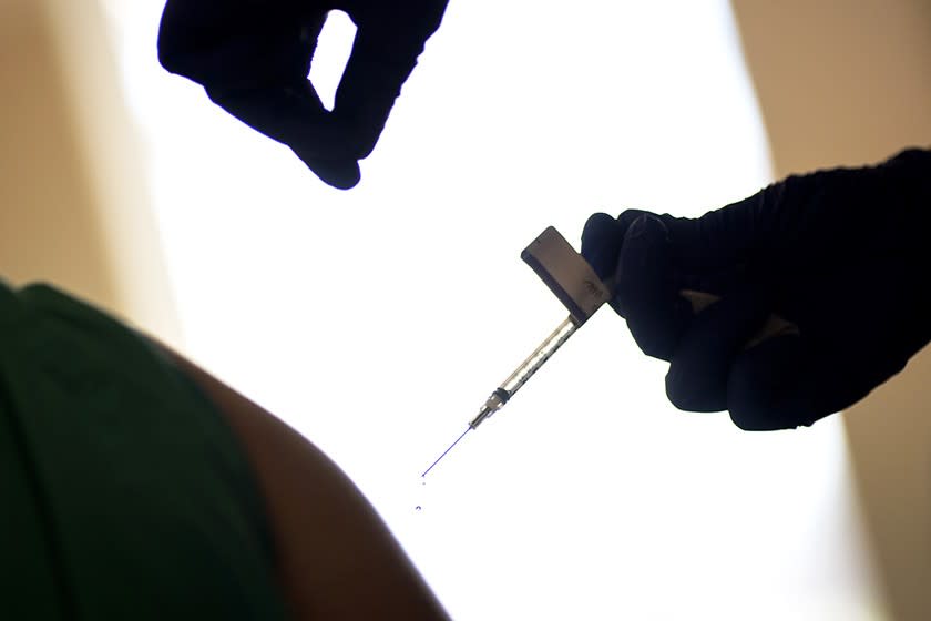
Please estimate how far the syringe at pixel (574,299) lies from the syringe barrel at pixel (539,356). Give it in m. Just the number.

0.035

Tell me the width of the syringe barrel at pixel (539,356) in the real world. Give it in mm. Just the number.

6

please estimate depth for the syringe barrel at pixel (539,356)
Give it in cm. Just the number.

41.1

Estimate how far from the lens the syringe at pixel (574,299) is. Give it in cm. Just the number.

38.4

